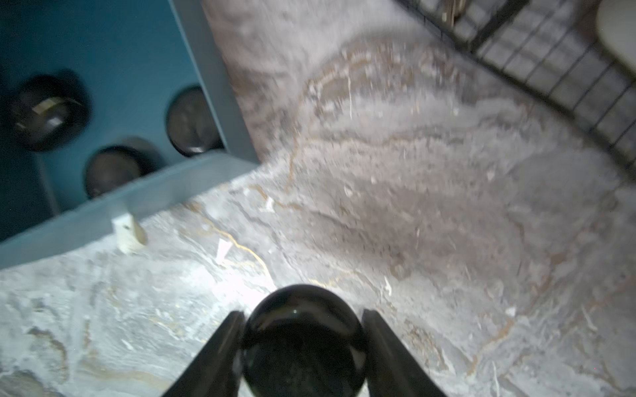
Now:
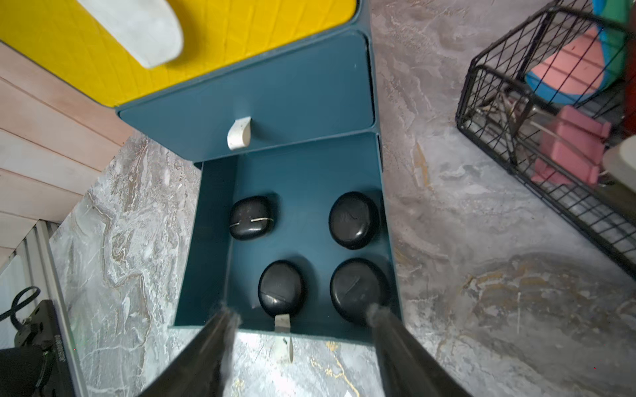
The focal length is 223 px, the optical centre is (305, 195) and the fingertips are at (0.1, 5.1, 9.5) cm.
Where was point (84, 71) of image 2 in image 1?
out of view
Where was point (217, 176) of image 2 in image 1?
out of view
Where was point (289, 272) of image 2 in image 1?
[120, 159]
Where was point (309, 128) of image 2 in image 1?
out of view
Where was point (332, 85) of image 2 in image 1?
out of view
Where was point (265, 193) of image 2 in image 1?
[53, 71]
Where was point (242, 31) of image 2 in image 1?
out of view
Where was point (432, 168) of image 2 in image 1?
out of view
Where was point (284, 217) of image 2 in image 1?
[97, 99]
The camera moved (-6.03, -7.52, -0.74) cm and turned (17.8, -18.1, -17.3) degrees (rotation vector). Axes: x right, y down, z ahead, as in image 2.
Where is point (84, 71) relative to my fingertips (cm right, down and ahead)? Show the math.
In image 1: out of view, so can't triangulate
Estimated depth ~ 12.9 cm
Right of the camera ~ -12.9 cm
Down from the camera ~ -6.8 cm
Offset = (right, down, depth) - fingertips = (-12.9, -6.8, 12.9) - (0.1, 5.1, 9.5) = (-13.0, -11.9, 3.4) cm
Between the fingers? no
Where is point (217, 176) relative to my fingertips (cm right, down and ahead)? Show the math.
In image 1: out of view, so can't triangulate
Estimated depth ~ 25.0 cm
Right of the camera = (x - centre x) * depth / focal length = (217 - 305) * 25.0 / 223 = -9.9 cm
Down from the camera = (y - centre y) * depth / focal length = (176 - 195) * 25.0 / 223 = -2.1 cm
Offset = (right, down, depth) - fingertips = (-9.9, -2.1, 25.0) - (0.1, 5.1, 9.5) = (-10.0, -7.2, 15.5) cm
Between the fingers? no
